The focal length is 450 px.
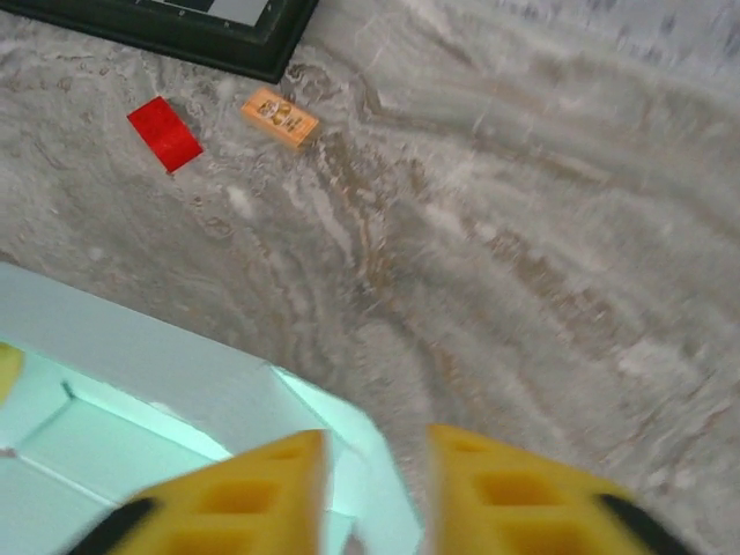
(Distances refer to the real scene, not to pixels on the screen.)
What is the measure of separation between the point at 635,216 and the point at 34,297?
14.68 inches

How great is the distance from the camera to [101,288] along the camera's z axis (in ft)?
1.08

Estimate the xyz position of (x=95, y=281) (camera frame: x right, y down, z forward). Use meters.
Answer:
(-0.204, 0.003, 0.331)

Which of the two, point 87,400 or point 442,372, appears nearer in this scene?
point 87,400

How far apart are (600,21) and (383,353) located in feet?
1.14

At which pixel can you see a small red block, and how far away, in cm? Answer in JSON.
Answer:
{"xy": [163, 134], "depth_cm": 34.7}

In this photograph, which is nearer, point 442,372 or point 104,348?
point 104,348

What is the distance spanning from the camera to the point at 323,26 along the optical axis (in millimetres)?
401

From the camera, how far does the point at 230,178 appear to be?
35.5 cm

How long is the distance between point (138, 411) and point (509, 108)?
34.5cm

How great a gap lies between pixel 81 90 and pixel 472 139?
0.34 metres

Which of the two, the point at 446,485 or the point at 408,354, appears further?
the point at 408,354

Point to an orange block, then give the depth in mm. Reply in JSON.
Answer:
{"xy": [281, 118], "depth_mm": 354}

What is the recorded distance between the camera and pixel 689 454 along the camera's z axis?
286 millimetres

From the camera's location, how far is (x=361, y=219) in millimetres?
342

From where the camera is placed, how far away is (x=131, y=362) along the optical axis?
15.7 centimetres

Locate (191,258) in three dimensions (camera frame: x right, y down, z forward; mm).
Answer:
(-134, -15, 335)

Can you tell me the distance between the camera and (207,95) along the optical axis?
1.249 feet

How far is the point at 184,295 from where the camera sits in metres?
0.33
